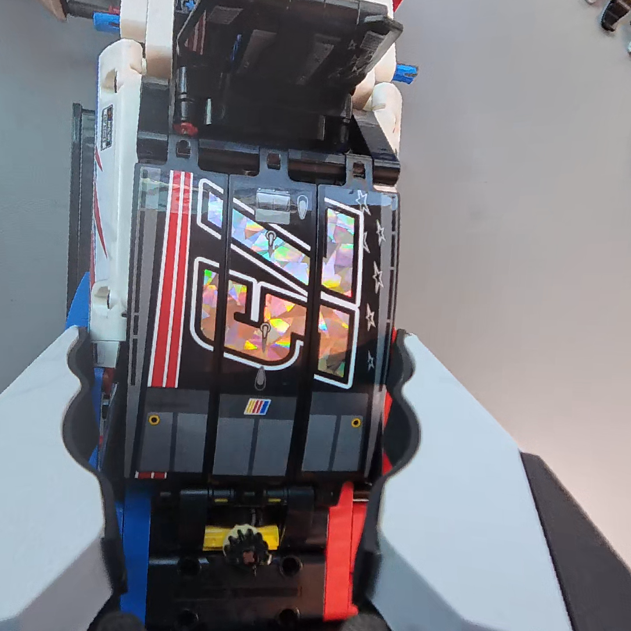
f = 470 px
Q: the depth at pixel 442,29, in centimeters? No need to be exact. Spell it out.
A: twenty-three centimetres
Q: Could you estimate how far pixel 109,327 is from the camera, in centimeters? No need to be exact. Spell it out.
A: thirteen centimetres
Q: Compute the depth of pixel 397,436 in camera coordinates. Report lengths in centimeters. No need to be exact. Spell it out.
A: ten centimetres
